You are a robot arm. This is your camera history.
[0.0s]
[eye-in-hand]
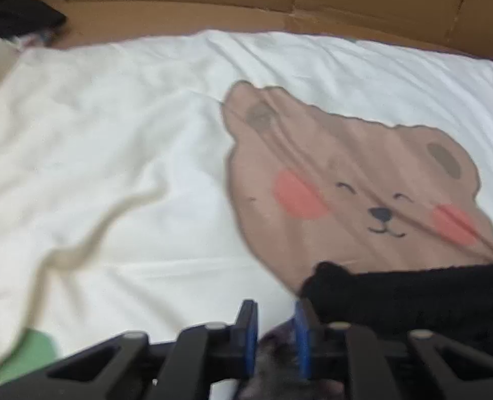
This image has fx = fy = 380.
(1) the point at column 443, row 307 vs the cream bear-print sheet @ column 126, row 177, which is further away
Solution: the cream bear-print sheet @ column 126, row 177
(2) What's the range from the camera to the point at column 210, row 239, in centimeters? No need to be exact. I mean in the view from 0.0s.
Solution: 20 cm
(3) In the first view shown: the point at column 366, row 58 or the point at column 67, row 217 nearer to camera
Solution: the point at column 67, row 217
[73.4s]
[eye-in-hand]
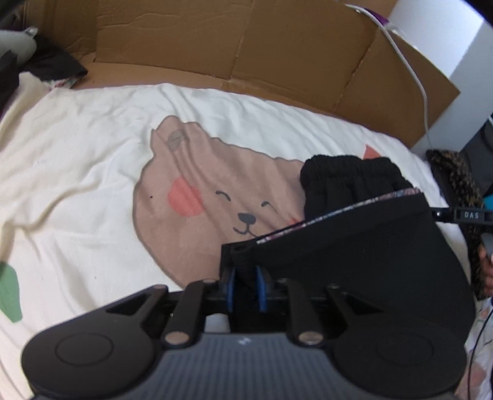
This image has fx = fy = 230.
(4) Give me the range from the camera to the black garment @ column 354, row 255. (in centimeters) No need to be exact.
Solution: 17 cm
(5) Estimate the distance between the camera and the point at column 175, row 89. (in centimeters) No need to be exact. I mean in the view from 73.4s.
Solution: 26 cm
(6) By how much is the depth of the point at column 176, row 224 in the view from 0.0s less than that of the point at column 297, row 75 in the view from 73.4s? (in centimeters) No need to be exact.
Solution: 14 cm
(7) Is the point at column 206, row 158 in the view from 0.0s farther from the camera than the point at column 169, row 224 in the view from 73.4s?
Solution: yep
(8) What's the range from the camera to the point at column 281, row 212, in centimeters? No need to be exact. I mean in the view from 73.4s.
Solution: 20 cm
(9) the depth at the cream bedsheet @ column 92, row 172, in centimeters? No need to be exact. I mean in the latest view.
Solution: 17 cm
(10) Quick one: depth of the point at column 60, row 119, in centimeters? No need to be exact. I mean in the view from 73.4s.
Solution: 19 cm
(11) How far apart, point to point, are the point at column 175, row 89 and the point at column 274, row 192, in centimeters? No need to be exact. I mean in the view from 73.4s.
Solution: 19 cm
